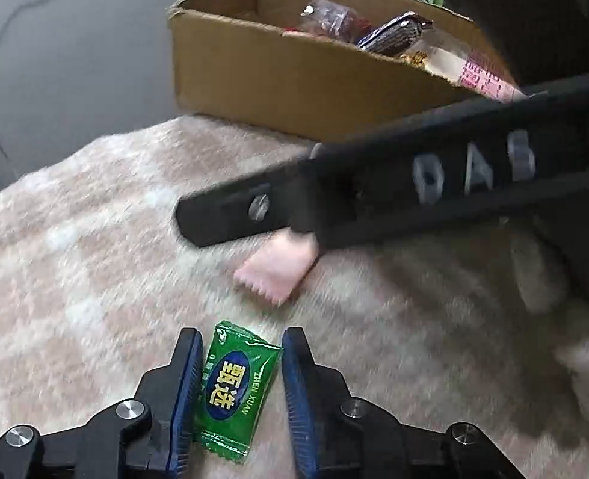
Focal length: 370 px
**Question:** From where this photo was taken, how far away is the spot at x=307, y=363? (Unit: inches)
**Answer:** 3.9 in

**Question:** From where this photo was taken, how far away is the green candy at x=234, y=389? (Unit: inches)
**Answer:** 4.3 in

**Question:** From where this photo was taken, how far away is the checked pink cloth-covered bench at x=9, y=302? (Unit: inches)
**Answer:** 4.4 in

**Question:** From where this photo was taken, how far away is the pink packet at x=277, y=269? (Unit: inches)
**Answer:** 5.7 in

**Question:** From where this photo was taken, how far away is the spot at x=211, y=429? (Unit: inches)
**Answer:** 4.1 in

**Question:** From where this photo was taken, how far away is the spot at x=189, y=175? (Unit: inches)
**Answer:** 6.7 in

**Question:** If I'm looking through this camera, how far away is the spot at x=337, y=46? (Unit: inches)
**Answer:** 5.8 in

